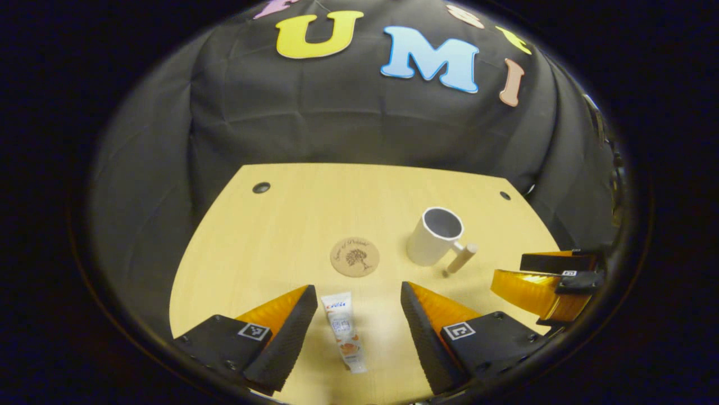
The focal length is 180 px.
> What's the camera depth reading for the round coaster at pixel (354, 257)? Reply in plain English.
Maybe 0.340 m.
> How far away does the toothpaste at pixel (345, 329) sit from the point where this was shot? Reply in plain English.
Looks like 0.216 m.
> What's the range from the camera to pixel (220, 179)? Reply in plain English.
Approximately 0.717 m.
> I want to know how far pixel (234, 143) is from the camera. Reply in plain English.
Somewhere near 0.628 m.
